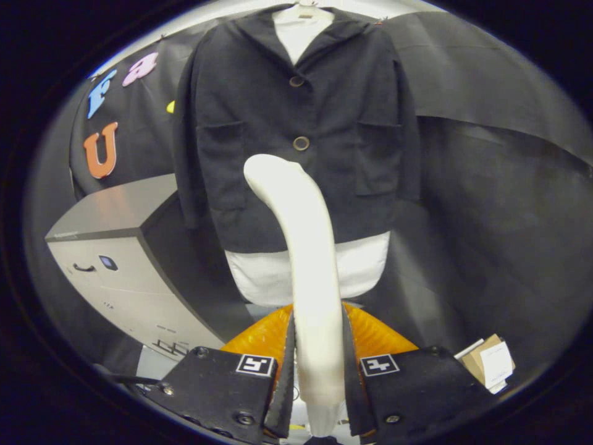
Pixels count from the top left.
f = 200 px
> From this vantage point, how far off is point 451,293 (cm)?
48.5 cm
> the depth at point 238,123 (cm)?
25.1 cm
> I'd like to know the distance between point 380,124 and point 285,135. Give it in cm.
16.9 cm
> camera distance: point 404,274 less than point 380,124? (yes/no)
no
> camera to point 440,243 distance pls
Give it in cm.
52.7 cm
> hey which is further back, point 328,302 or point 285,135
point 285,135
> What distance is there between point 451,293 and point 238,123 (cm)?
79.4 cm
